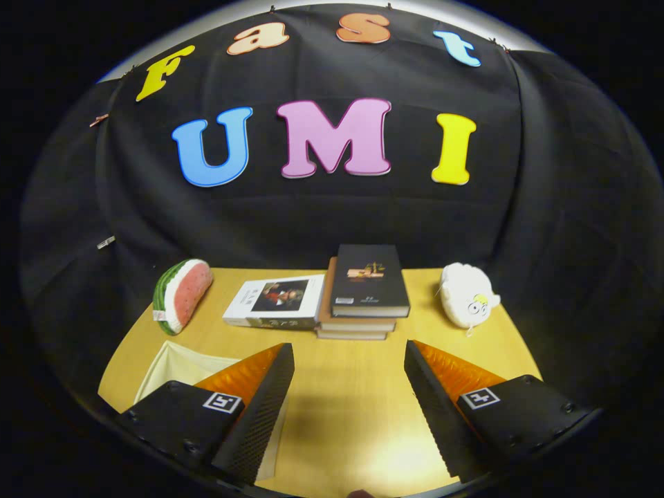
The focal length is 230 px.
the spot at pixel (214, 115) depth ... 21.6 inches
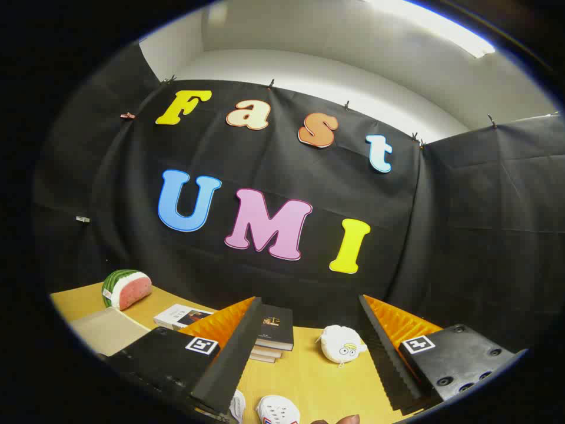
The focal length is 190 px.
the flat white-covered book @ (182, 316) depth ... 19.5 inches
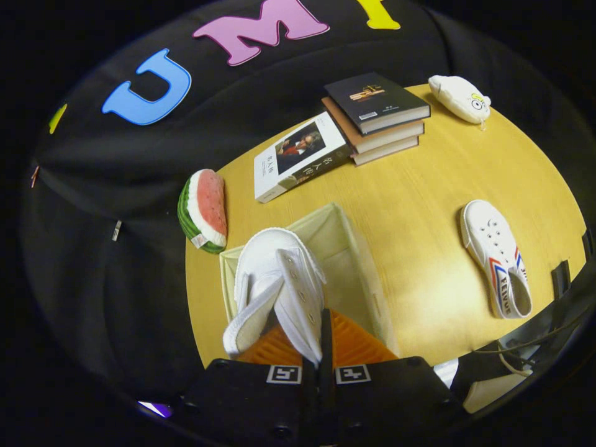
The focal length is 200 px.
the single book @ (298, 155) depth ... 17.6 inches
